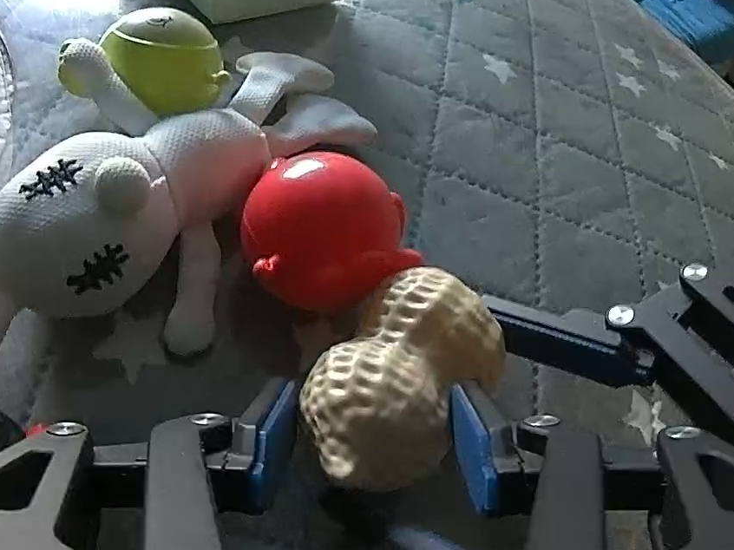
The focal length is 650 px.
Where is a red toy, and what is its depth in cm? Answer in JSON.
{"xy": [321, 226], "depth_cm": 18.0}
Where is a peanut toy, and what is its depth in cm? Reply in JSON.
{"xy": [403, 391], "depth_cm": 15.4}
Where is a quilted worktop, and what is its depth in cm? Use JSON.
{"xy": [547, 114], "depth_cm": 32.9}
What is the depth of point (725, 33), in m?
1.421
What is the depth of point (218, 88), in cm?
21.9
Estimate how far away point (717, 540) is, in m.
0.062
